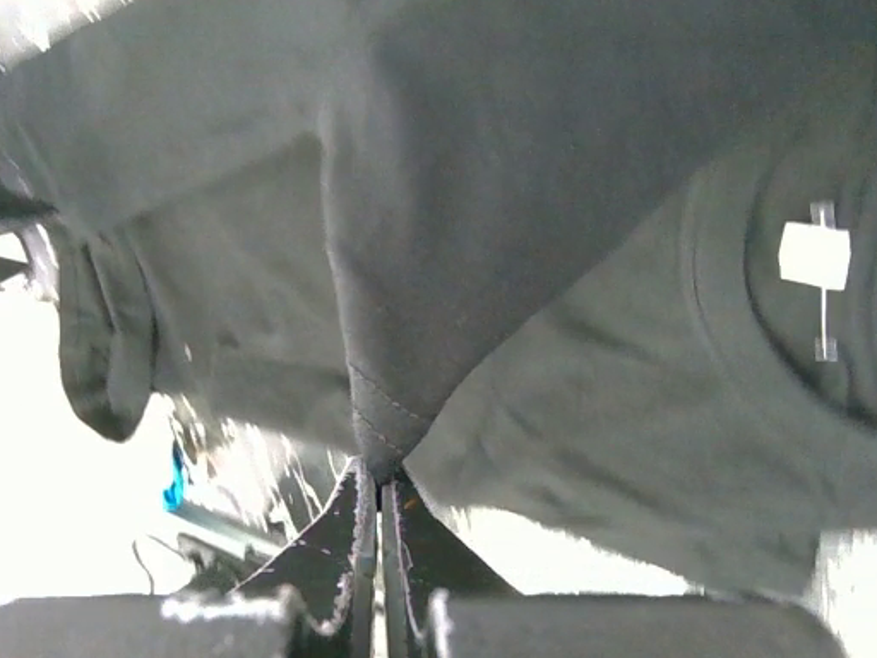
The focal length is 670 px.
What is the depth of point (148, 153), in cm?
49.3
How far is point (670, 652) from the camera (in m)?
0.03
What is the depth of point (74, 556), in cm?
90.4
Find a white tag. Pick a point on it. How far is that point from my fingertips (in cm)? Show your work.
Where the fingertips would meet: pixel (380, 470), depth ≈ 14.9 cm
White tag: pixel (814, 254), depth ≈ 24.8 cm
Ahead = object depth − fingertip depth = 24.8 − 14.9 = 9.9 cm
Right of the fingertips ≈ 16.1 cm
Down from the fingertips ≈ -6.7 cm
Total distance = √(ahead² + right² + down²) = √(9.9² + 16.1² + (-6.7)²) = 20.1 cm
